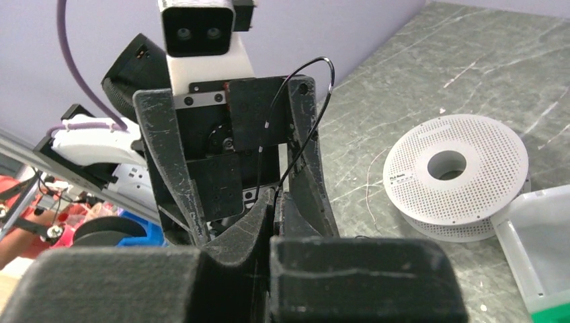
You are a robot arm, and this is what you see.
Set the gripper width for the spool located at 456,166: how wide is it? Give it in m.
Around 0.193 meters, I'd say.
Depth to the spool located at 456,166, please. Give it in m.
The depth is 0.467 meters.
